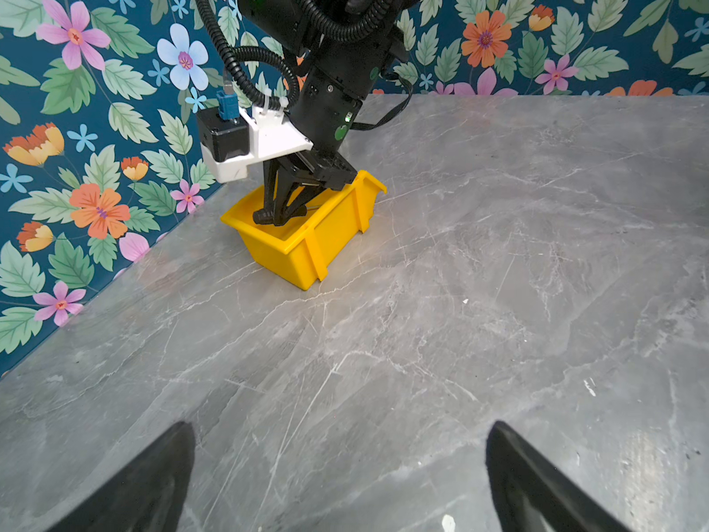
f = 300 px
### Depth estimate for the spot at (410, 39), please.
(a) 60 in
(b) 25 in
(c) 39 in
b

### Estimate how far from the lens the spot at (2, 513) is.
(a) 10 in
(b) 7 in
a

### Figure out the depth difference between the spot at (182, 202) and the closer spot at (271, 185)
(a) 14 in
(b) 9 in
b

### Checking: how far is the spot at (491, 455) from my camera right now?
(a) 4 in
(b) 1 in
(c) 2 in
a

